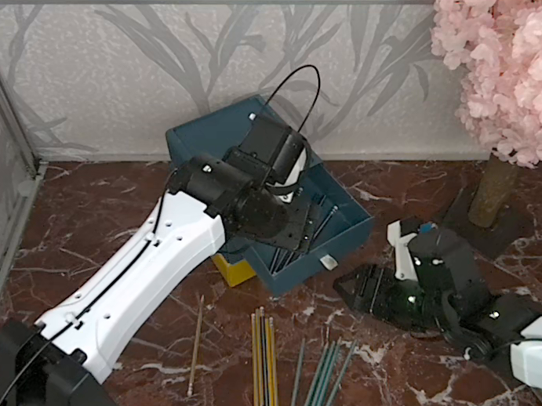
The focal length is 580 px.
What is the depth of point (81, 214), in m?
1.140
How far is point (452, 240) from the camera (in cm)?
64.7
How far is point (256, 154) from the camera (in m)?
0.620
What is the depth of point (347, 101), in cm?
116.4
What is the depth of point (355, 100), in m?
1.164
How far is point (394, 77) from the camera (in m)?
1.128
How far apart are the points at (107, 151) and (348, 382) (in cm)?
72.3
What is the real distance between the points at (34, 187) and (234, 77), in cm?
48.3
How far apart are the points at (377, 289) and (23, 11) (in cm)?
77.7
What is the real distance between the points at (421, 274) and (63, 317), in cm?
38.5
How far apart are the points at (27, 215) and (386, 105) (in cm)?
75.5
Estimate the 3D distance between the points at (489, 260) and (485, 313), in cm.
48.2
